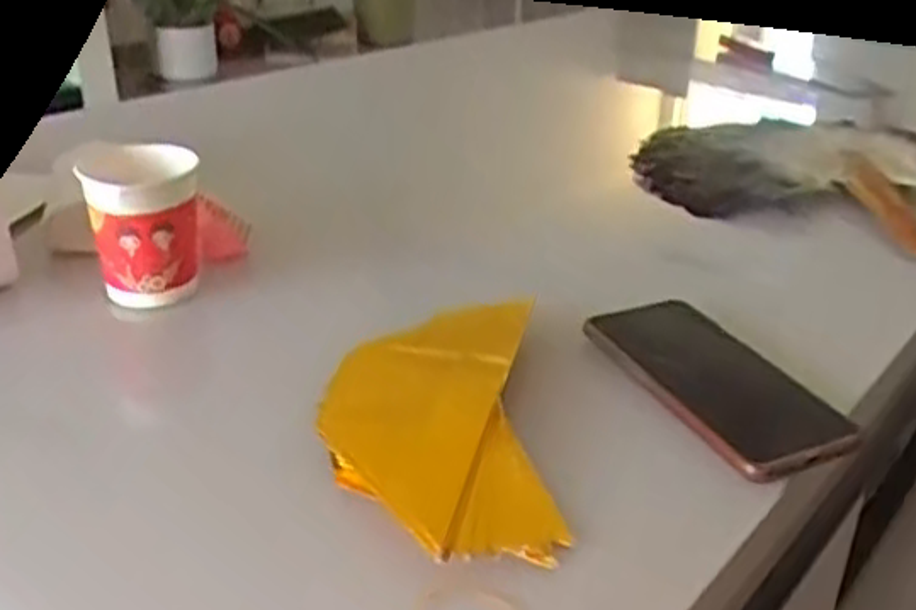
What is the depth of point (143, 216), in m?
0.551
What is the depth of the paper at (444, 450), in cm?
46.7
